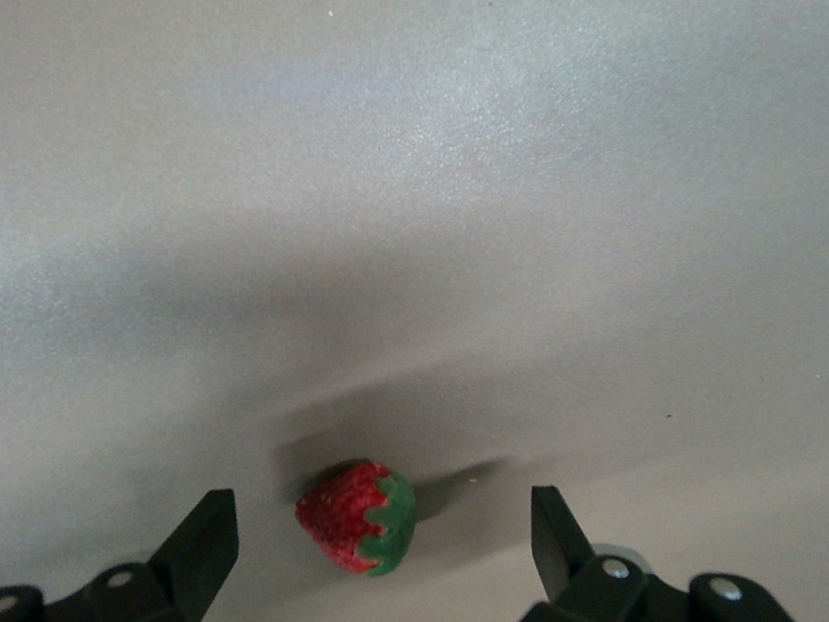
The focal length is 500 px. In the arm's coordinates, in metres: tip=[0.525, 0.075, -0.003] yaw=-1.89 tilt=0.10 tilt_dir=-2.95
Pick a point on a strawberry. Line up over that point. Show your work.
Strawberry: at (358, 515)
Going straight down, the gripper lands at: (384, 495)
Gap right in the image ≈ -0.008 m
Gap up in the image ≈ 0.005 m (measured parallel to the ground, though from here the point appears below the landing spot)
Image right, in the arm's axes = (cos(yaw), sin(yaw)) = (cos(-1.89), sin(-1.89)) = (-0.314, -0.949)
Image up, in the arm's axes = (-sin(yaw), cos(yaw)) = (0.949, -0.314)
Move = gap right × image right + gap up × image up = -0.008 × (-0.314, -0.949) + 0.005 × (0.949, -0.314) = (0.007, 0.006) m
New position = tip + move = (0.525, 0.075) + (0.007, 0.006) = (0.532, 0.081) m
Length of the move = √(0.007² + 0.006²) = 0.009 m
Lined up before moving (within 0.02 m)? 0.009 < 0.02, so yes
